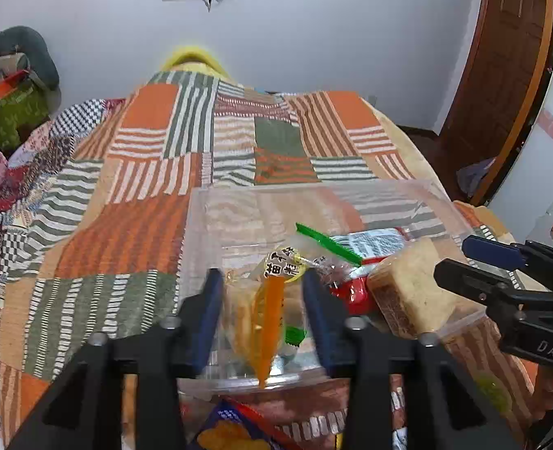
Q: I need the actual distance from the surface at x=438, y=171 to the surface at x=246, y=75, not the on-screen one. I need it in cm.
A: 151.8
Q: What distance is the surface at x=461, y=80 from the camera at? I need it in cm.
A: 142.5
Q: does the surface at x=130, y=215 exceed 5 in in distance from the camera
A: yes
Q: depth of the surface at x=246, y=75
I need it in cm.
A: 128.8
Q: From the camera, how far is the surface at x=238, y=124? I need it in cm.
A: 47.1
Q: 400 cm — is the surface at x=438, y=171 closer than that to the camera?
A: yes
